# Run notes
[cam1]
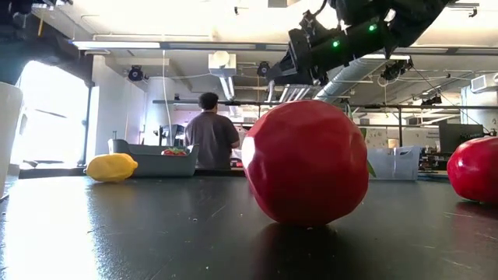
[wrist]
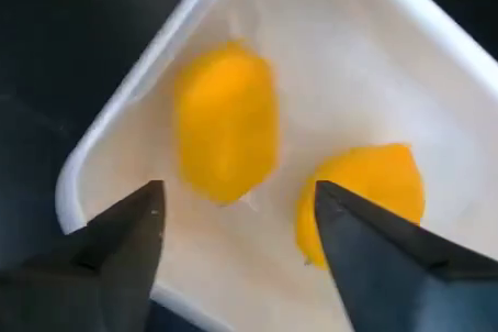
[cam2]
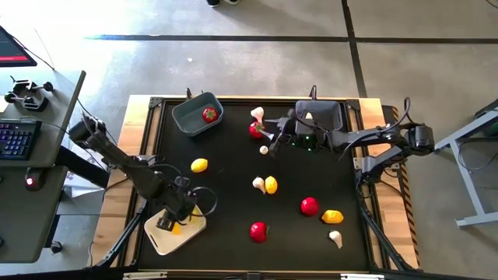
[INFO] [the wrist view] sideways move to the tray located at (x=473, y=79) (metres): 0.132 to the right
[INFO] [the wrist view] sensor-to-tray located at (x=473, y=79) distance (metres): 0.192
